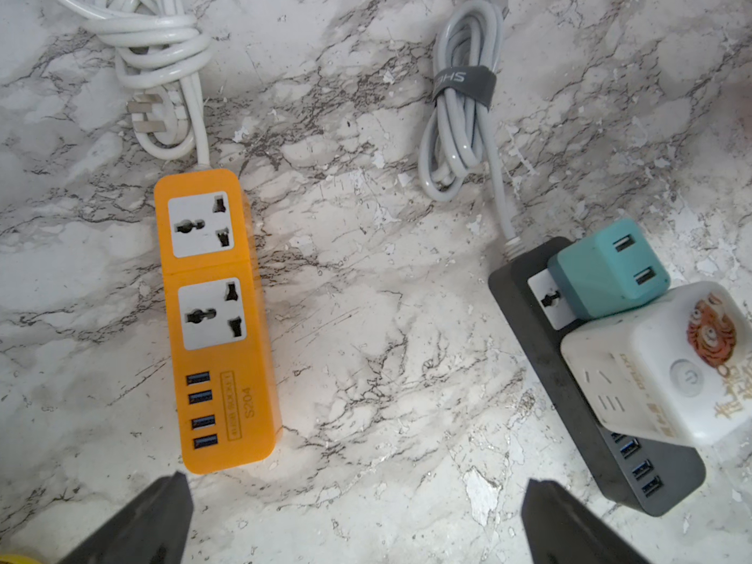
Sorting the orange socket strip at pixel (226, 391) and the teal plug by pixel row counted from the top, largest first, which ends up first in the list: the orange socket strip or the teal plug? the orange socket strip
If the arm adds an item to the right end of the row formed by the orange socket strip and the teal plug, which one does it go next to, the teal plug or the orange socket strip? the teal plug
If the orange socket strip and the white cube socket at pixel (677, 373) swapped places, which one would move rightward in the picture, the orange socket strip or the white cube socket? the orange socket strip
